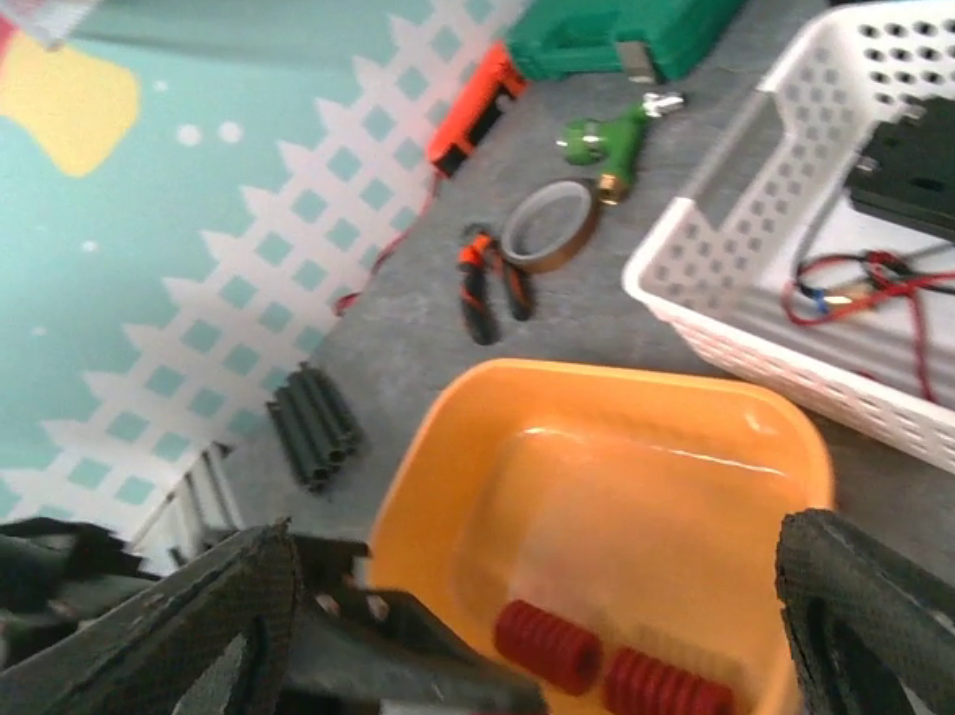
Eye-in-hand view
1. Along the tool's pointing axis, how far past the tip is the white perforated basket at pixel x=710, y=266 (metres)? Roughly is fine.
Along where the gripper points, the separation between its tips and the white perforated basket at pixel x=710, y=266 is 0.27 m.
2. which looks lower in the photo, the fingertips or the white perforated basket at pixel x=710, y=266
The fingertips are lower in the photo.
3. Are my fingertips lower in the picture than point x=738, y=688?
Nope.
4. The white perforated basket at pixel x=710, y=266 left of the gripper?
Nope
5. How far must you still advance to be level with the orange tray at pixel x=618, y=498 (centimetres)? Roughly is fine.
Moving straight along its axis, the tool tip reaches the level of the orange tray at pixel x=618, y=498 after 21 cm.
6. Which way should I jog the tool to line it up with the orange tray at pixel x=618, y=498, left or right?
Compared with the jaws, the orange tray at pixel x=618, y=498 is off to the right.
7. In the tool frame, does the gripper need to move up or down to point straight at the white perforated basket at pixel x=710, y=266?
In gripper coordinates, the vertical direction toward the white perforated basket at pixel x=710, y=266 is down.
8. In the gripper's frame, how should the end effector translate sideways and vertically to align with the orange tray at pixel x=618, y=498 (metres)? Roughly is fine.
To center the orange tray at pixel x=618, y=498 on the tool axis, the gripper moves 0.05 m right and 0.17 m down.
